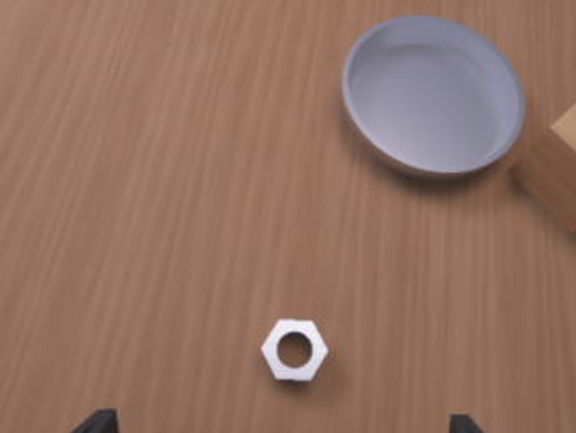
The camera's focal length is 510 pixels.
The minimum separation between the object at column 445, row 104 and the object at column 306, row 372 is 7 centimeters.
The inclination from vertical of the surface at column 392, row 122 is 90°.
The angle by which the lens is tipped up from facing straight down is 23°.
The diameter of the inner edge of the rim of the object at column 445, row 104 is 7 centimeters.
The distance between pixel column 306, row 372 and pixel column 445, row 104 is 13 centimeters.
